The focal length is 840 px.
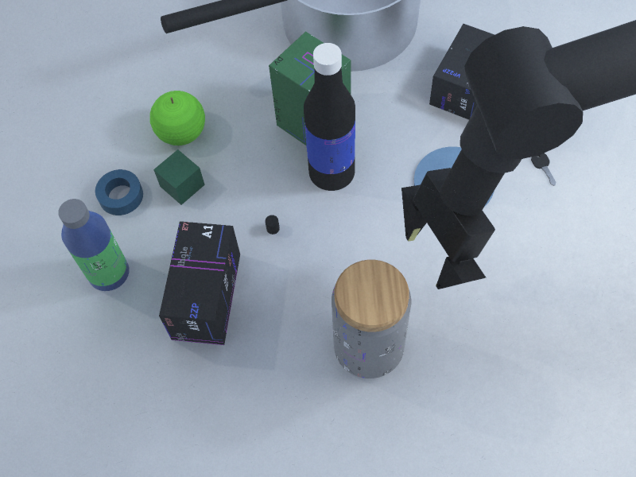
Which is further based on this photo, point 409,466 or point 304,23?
point 304,23

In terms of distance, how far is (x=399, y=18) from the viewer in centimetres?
111.0

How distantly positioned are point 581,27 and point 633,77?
529mm

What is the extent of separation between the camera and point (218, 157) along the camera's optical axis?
111.4cm

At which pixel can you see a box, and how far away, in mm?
[200, 283], 946 mm

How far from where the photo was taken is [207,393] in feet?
3.162

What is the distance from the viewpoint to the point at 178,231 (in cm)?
97.7

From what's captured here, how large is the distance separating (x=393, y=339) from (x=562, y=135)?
268mm

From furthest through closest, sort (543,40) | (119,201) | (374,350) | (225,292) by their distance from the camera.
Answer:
(119,201)
(225,292)
(374,350)
(543,40)

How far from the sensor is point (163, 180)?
1060 mm

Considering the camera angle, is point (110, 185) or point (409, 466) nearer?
point (409, 466)

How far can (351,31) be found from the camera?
3.601ft

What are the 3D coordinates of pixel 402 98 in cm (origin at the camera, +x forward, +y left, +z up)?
(114.8, -11.5, 19.0)

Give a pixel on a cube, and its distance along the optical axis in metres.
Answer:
(179, 176), 1.053 metres

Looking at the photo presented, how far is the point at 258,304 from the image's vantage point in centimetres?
101.3

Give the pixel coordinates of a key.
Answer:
[543, 164]

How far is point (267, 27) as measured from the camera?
1215 mm

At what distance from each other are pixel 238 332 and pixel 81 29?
21.14 inches

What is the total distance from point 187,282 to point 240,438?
0.183 m

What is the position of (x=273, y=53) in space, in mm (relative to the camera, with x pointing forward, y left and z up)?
(1192, 62, 261)
